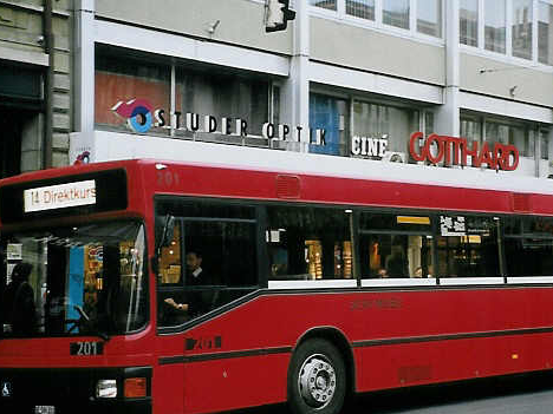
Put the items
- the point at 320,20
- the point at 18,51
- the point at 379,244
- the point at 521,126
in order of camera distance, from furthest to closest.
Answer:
the point at 521,126 → the point at 320,20 → the point at 18,51 → the point at 379,244

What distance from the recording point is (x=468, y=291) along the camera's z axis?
15.3 m

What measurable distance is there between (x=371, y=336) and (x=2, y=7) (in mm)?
7768

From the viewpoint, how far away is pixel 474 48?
1033 inches

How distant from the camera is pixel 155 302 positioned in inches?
454

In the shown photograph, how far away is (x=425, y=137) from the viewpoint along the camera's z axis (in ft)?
78.7

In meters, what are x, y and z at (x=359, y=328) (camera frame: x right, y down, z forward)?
(0.97, 1.42, 13.69)

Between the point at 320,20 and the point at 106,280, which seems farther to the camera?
the point at 320,20

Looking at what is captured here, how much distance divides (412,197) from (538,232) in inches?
113

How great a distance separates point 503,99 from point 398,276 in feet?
44.5

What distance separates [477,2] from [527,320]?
1197 cm

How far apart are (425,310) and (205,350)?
3.70 m

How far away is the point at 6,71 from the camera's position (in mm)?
17677

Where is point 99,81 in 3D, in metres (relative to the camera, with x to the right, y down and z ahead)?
(-2.84, -2.02, 19.26)

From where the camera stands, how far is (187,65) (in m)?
20.7

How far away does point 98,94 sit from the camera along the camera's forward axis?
1923 cm

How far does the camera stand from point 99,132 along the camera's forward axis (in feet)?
59.4

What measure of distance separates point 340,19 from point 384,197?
31.1 ft

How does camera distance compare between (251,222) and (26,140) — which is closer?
(251,222)

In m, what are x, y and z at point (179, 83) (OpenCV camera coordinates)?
(-1.68, -2.16, 20.60)

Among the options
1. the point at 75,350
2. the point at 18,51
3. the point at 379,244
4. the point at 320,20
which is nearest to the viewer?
the point at 75,350

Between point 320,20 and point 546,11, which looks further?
point 546,11

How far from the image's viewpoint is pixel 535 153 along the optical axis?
92.6 ft
